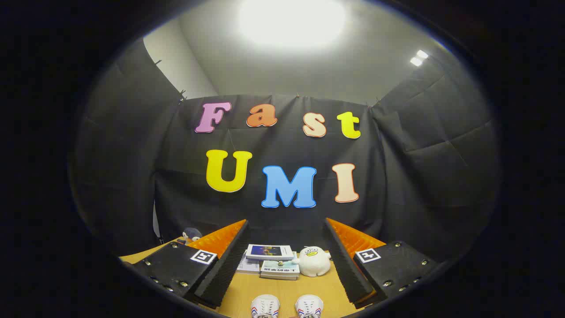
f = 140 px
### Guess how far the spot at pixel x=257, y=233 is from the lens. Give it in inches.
33.5 in

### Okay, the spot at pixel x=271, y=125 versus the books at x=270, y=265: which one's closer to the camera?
The books at x=270, y=265

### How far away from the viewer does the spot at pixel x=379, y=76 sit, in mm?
1647 mm

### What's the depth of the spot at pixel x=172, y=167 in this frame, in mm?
870 mm

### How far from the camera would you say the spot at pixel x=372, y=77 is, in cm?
172.5 cm

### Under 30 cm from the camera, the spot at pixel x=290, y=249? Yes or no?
No

